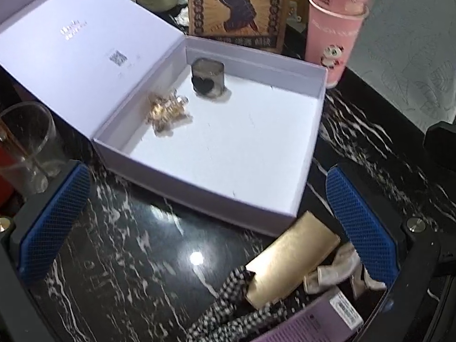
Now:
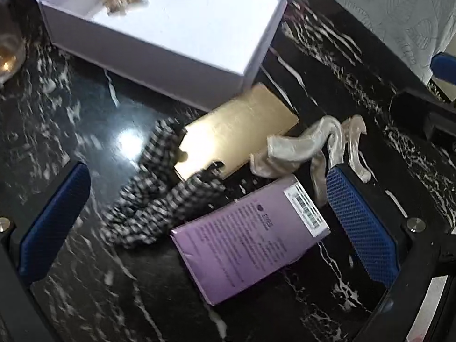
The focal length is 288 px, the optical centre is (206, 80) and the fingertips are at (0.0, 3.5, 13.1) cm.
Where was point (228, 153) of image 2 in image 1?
[287, 279]
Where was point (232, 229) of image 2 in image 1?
[292, 335]
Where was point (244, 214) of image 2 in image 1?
[300, 323]
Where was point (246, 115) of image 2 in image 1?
[298, 244]
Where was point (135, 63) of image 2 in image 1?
[195, 198]
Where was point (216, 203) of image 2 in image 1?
[280, 320]
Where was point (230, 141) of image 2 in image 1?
[287, 269]
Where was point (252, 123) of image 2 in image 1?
[303, 250]
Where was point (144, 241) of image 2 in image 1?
out of view
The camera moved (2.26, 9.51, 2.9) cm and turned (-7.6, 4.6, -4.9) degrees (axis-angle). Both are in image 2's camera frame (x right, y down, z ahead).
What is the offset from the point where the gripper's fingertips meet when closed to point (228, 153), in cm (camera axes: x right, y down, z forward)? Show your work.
In image 1: (287, 279)
Lens distortion: too large to triangulate
Estimated depth ≈ 18.8 cm
Right of the camera = (x - centre x) * depth / focal length = (228 - 206) * 18.8 / 288 = 1.4 cm
Down from the camera = (y - centre y) * depth / focal length = (153 - 80) * 18.8 / 288 = 4.8 cm
Offset = (right, down, depth) - fingertips = (1.4, 4.8, 18.8) - (0.0, 3.5, 13.1) = (1.4, 1.3, 5.7) cm
Is that point where the fingertips would close? no
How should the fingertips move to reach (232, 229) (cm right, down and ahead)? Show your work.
In image 1: (292, 335)
Lens distortion: too large to triangulate
Estimated depth ≈ 14.7 cm
Right of the camera ≈ 1.5 cm
Down from the camera ≈ 8.5 cm
Offset = (right, down, depth) - fingertips = (1.5, 8.5, 14.7) - (0.0, 3.5, 13.1) = (1.5, 5.0, 1.6) cm
Is that point where the fingertips would close? no
